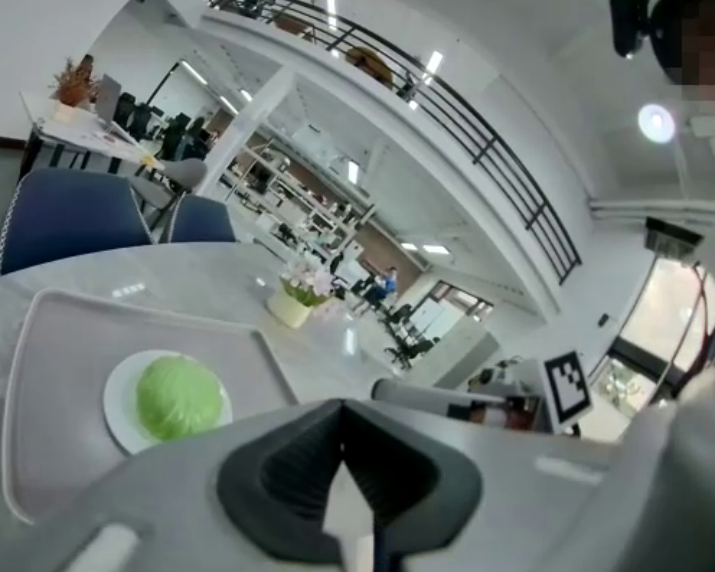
Q1. Where in the image can you see the vegetable?
A1. 180,398

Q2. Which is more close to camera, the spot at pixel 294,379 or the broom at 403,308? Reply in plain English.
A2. There isn't a broom in this view.

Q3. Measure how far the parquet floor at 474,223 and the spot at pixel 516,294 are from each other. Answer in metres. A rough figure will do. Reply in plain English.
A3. I can't find the parquet floor in this picture.

Q4. What's the camera depth reading for the spot at pixel 224,167, in metres? A rough figure will do. Reply in plain English.
A4. I'd say 2.5 m.

